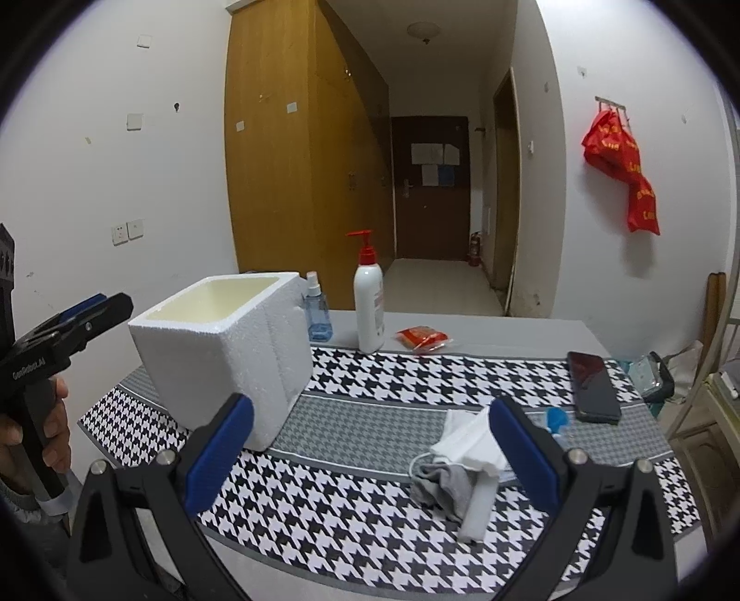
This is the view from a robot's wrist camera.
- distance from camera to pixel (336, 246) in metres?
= 1.81
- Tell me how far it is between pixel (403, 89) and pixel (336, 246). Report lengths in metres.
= 2.97
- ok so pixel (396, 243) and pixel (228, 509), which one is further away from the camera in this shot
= pixel (396, 243)
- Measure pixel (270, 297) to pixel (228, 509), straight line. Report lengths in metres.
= 0.24
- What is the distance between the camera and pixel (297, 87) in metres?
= 1.14
